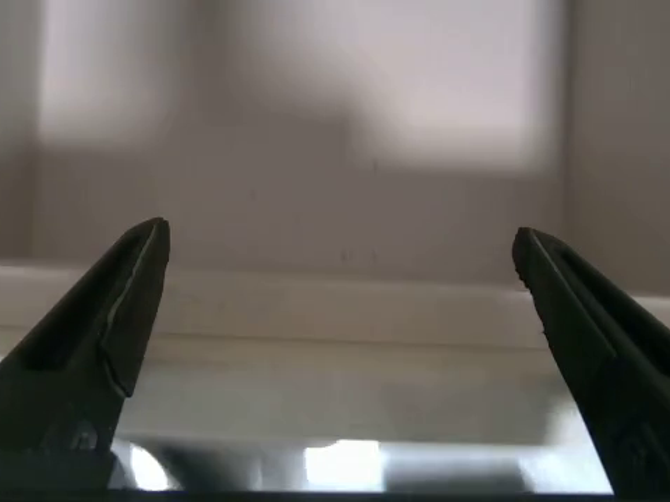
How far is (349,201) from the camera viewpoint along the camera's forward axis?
11.23 inches

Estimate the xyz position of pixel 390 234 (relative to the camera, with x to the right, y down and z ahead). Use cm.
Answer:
(3.4, -1.0, 28.6)

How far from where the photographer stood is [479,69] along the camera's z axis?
29.5cm

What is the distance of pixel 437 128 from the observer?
0.963 feet

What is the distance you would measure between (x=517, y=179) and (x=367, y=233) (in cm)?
10.2

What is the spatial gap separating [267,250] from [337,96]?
0.347ft

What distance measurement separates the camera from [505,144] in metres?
0.296

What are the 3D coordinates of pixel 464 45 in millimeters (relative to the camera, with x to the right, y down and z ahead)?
(82, -131, 295)

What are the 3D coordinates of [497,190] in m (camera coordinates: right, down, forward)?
(0.102, -0.038, 0.295)

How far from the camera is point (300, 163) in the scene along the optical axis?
0.286m

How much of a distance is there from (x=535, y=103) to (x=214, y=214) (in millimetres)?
214

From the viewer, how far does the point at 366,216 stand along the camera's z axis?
284mm

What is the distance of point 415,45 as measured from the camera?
0.293m

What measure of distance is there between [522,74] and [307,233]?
17.0 centimetres

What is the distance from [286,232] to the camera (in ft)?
0.927

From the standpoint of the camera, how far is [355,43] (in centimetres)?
28.9

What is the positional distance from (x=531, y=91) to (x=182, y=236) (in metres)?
0.237

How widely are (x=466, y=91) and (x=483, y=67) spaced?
19 millimetres
